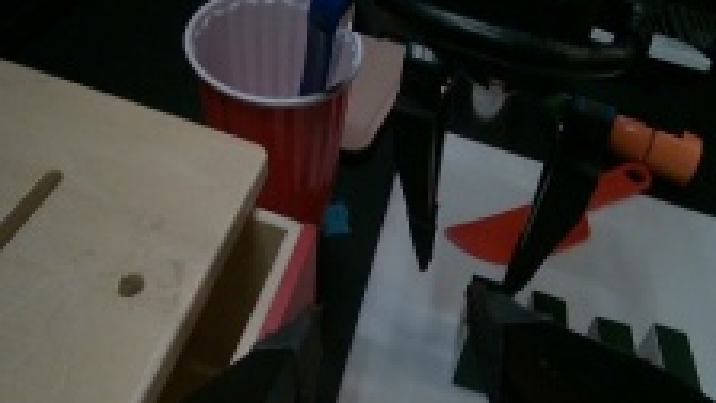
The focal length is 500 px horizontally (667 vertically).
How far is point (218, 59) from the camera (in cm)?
27.2
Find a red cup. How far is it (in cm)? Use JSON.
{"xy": [244, 49], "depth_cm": 28.6}
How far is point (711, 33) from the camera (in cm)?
64.9
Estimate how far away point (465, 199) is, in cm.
37.4
